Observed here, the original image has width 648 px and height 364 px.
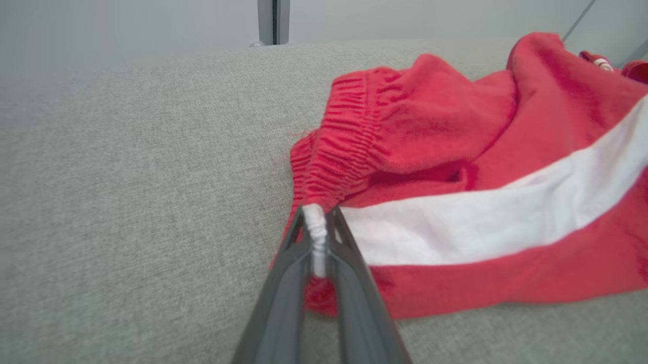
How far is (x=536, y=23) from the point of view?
30.55 inches

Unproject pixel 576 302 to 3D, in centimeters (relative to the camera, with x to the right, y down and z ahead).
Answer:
(12.6, 5.6, 11.9)

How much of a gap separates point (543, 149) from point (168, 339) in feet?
0.634

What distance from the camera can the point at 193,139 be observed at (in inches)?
5.74

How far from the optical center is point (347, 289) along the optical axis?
0.219 ft

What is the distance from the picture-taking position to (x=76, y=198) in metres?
0.112

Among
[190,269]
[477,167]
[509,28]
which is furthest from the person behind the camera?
[509,28]

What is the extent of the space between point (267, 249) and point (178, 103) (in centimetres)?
12.9

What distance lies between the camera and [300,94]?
0.193 metres

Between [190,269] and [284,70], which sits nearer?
[190,269]

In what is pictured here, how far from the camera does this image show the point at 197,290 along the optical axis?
95 millimetres

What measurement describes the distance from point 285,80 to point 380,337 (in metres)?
0.201

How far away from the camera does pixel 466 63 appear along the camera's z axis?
0.291 metres

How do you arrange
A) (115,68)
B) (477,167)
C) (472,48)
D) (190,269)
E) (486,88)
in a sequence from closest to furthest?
(190,269), (477,167), (486,88), (115,68), (472,48)

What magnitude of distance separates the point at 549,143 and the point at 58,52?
67.7cm

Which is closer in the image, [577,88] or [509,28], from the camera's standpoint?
[577,88]

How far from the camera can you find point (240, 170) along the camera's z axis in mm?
136

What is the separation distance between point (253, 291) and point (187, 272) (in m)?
0.028

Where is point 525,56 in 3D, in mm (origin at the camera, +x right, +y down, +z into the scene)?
(163, -111, 196)

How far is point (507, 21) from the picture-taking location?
72.9cm

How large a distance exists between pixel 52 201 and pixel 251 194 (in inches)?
3.58

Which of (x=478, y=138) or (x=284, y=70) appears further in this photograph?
(x=284, y=70)

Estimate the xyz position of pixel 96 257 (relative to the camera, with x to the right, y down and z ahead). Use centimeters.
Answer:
(-9.3, 2.6, 9.7)
